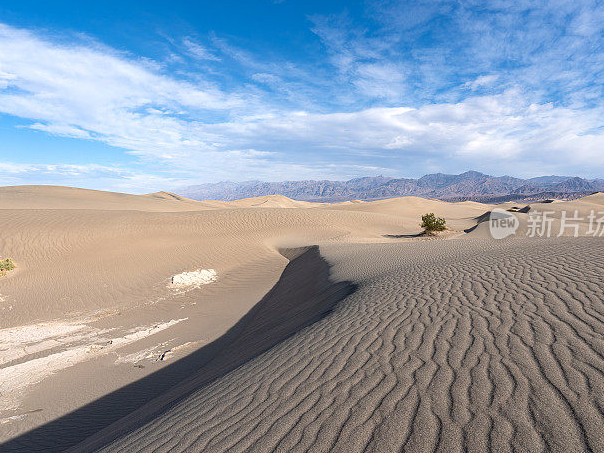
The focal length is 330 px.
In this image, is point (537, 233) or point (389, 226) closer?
point (537, 233)

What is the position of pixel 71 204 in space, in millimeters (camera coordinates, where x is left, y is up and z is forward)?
(25784, 2423, 37612)

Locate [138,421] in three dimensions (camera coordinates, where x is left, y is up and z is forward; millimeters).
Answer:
(1900, -2284, 3910)

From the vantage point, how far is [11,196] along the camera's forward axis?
123 feet

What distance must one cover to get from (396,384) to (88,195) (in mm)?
52904

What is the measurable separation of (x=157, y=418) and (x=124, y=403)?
2517 mm

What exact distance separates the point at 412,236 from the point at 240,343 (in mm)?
17841

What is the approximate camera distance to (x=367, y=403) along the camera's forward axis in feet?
9.11

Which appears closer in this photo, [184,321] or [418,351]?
[418,351]

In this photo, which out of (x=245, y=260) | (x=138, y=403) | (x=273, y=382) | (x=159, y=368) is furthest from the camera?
(x=245, y=260)

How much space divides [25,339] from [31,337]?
0.12 metres

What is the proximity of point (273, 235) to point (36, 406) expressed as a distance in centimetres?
1470

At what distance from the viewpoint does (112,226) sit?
18922 mm

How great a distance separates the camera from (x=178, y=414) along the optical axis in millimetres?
3364

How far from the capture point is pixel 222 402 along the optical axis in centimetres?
335

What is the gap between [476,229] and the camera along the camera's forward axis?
2166cm

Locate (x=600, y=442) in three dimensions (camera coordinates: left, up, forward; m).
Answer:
(-1.83, -1.33, 1.97)

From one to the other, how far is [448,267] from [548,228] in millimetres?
15910

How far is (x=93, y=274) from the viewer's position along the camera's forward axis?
12924 mm

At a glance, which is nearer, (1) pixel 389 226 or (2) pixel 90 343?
(2) pixel 90 343

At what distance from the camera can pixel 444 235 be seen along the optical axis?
21127mm

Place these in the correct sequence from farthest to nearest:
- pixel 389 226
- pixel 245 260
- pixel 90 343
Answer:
pixel 389 226 > pixel 245 260 > pixel 90 343

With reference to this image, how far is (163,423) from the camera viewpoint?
3274 mm
